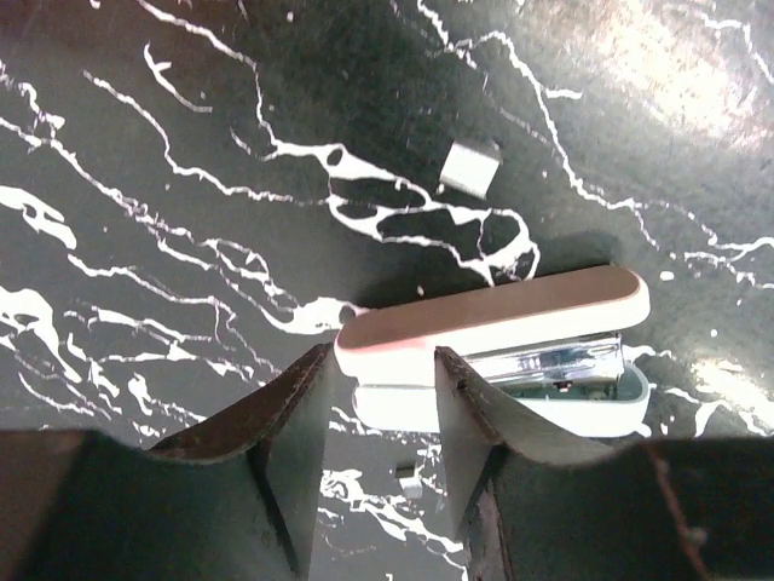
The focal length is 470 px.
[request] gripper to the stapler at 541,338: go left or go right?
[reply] right
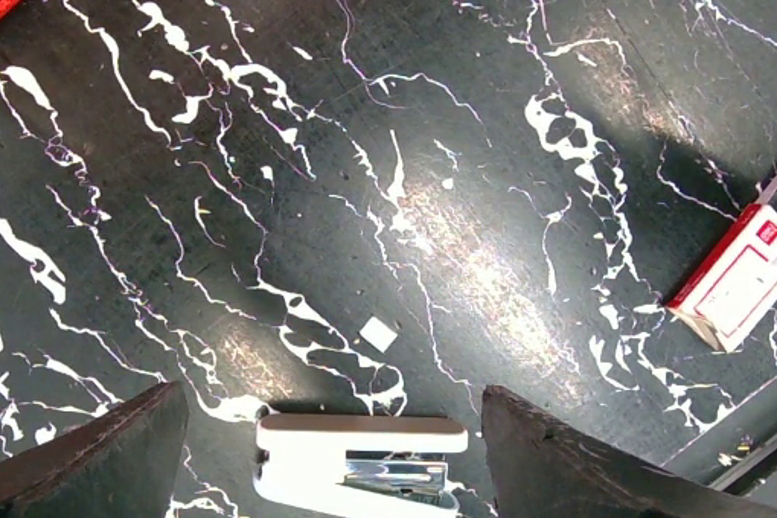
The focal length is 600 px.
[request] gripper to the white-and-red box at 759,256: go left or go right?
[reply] right
